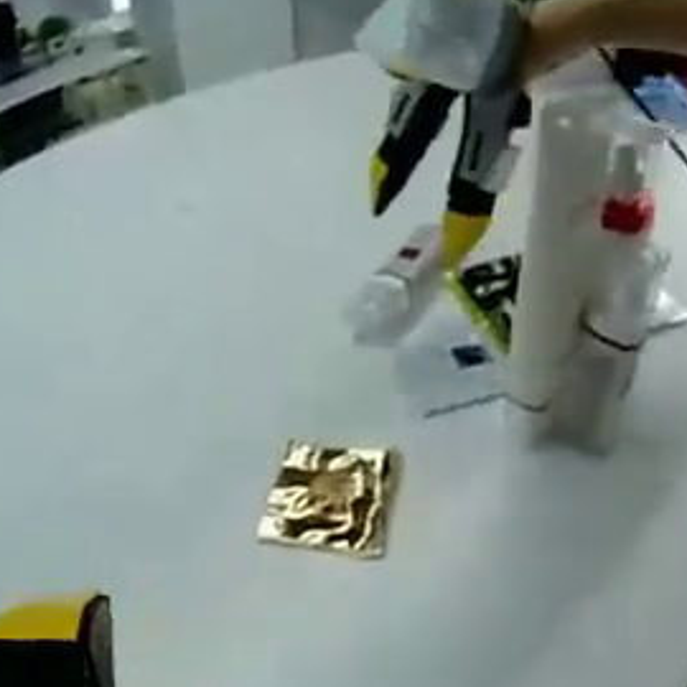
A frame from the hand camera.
Could you tell me the width of the gold foil sachet? Round it.

6 centimeters

Is the gold foil sachet nearer the camera than the smaller red-capped bottle at pixel <614, 324>, or is it the reverse?

the smaller red-capped bottle

Work out how far the tall white bottle at pixel <563, 253> is from the camera's viewpoint. Round it.

21 centimeters

